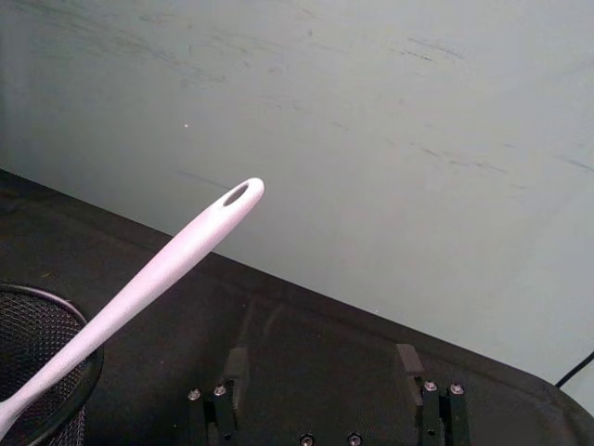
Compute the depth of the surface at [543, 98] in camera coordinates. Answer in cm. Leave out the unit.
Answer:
55
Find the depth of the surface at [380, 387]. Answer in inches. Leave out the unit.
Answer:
12
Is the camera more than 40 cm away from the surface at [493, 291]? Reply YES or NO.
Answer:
YES
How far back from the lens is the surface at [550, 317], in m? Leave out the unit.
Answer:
0.68
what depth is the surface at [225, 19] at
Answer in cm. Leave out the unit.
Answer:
60
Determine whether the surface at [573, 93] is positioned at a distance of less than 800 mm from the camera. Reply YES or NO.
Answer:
YES
